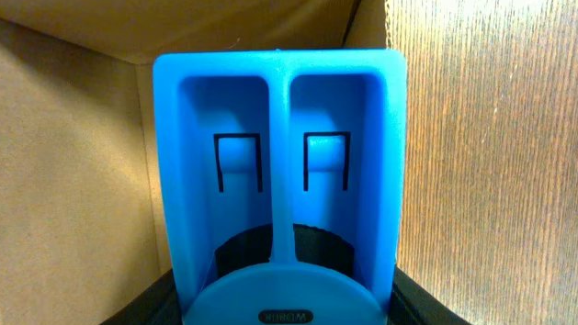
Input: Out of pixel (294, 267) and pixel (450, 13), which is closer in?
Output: Pixel (294, 267).
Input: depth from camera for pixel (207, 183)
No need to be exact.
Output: ~7 cm.
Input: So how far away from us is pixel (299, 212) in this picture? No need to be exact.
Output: ~8 cm.
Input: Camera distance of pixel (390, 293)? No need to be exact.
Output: ~7 cm.
